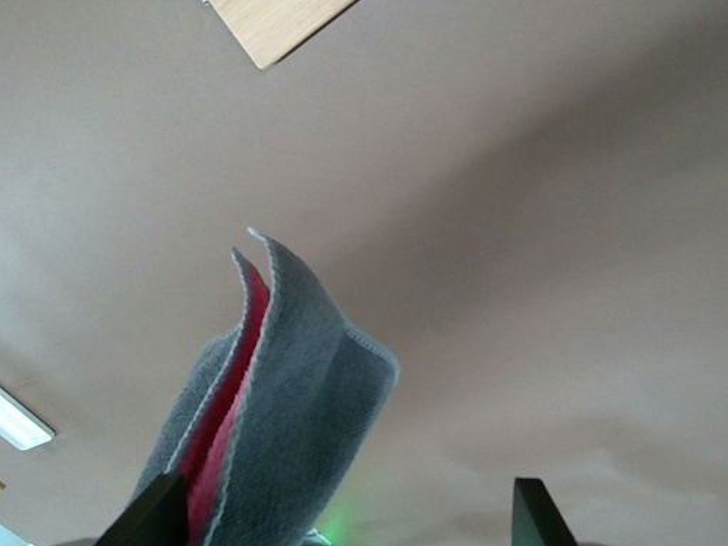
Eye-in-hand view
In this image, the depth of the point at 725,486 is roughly 23.5 inches.
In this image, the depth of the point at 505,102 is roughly 17.0 inches.
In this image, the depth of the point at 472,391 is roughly 24.3 inches.
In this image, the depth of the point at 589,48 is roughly 15.5 inches.
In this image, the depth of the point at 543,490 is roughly 5.2 inches.
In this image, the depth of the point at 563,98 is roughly 16.4 inches.
